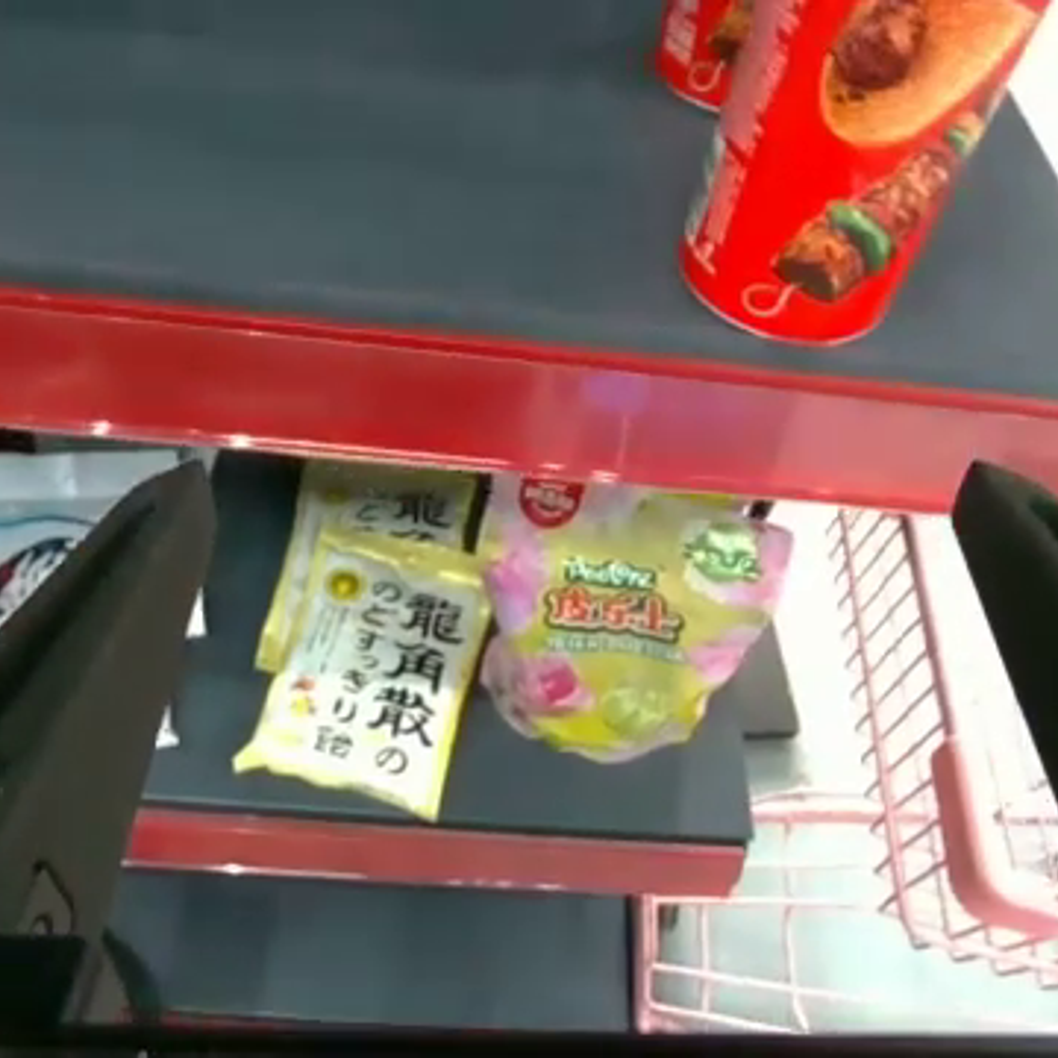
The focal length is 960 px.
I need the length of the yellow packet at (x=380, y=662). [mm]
179

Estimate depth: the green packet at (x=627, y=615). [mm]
561

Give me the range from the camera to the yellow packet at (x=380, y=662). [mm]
641

